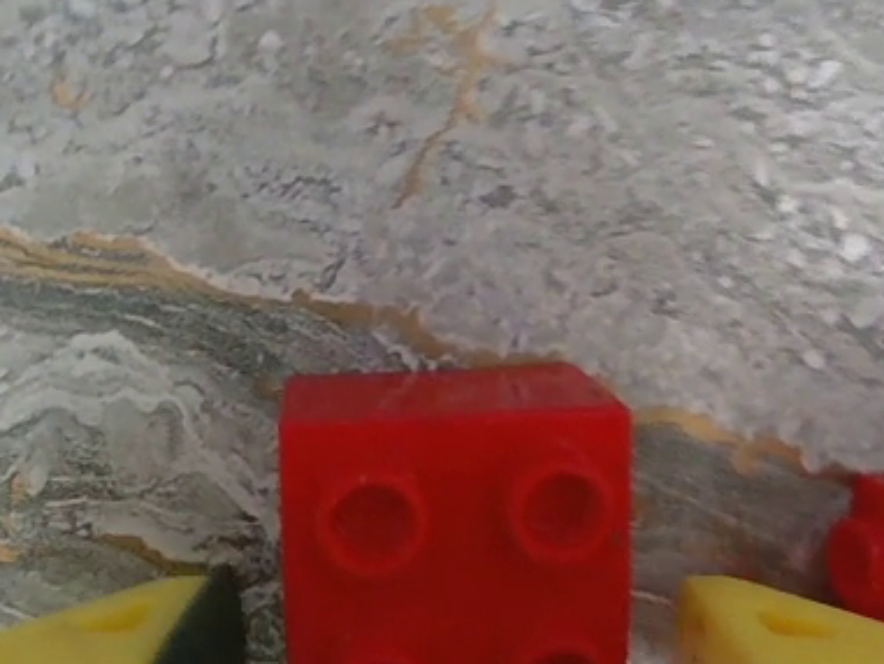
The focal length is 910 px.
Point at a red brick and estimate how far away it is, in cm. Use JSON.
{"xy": [455, 563], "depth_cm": 8.0}
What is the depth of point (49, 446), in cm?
9.4
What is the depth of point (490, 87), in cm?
9.5
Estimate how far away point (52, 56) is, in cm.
9.0
